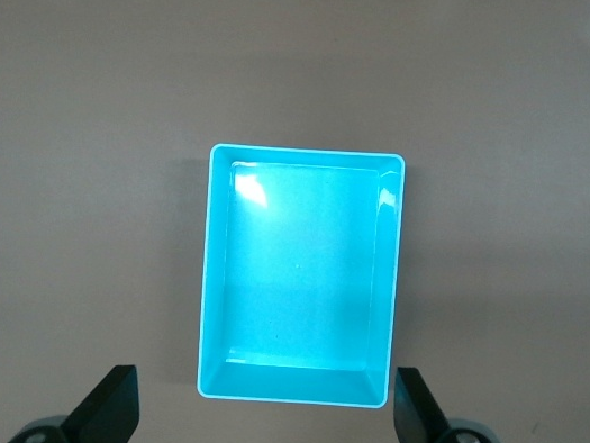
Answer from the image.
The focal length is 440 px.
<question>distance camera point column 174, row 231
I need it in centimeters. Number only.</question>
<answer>63.8</answer>
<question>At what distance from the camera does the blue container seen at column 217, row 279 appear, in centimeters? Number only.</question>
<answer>60.1</answer>
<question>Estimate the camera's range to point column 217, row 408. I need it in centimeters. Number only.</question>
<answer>64.6</answer>
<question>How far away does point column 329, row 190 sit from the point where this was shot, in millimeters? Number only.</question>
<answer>639</answer>
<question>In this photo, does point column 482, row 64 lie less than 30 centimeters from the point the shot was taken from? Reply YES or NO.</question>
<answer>NO</answer>
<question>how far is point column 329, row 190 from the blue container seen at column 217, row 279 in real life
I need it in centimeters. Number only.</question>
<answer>20.5</answer>
